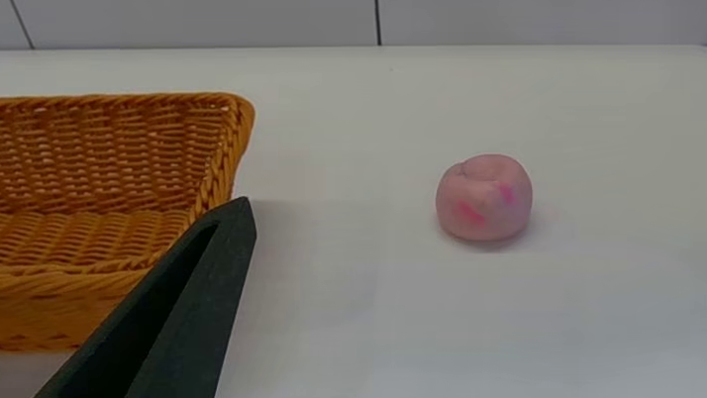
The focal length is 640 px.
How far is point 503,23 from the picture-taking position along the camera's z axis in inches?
25.78

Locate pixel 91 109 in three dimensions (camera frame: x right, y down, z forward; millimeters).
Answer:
(-177, -60, 469)

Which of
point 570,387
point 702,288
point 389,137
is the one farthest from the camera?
point 389,137

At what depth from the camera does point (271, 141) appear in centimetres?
54.7

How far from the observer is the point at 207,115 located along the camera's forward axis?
46.3 centimetres

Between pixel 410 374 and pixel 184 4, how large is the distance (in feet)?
1.673

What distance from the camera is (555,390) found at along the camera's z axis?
12.33 inches

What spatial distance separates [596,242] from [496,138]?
0.475 feet

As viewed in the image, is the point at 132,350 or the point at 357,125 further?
the point at 357,125

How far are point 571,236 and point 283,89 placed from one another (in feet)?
1.068

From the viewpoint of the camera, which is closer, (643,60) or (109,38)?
(643,60)

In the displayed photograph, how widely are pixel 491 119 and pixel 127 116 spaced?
28.4cm

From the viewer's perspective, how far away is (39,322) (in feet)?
1.129

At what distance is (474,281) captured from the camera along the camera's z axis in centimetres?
38.5

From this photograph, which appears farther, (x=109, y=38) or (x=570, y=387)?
(x=109, y=38)

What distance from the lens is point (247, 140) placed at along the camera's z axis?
0.435 metres

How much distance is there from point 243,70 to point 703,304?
19.04 inches

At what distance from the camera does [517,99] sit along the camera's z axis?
1.860 feet

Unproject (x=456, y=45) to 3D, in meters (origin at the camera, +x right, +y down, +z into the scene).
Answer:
(0.110, -0.161, 0.674)

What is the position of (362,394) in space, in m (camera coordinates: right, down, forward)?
(0.005, 0.101, 0.328)

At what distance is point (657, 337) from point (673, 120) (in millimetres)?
253

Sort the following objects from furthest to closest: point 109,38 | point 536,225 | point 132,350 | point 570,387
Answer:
point 109,38, point 536,225, point 570,387, point 132,350

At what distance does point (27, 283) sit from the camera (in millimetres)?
318
